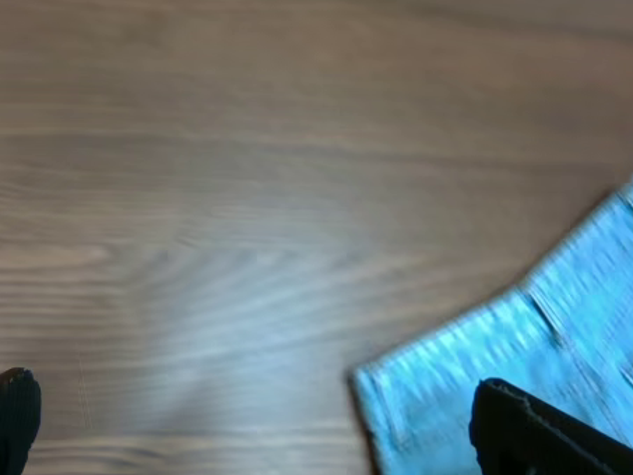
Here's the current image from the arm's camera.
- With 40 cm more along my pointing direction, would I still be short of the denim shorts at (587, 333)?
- no
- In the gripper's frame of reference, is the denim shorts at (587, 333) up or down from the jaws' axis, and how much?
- Go 16.0 cm down.
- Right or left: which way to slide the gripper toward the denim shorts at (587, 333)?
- For the denim shorts at (587, 333), it's right.
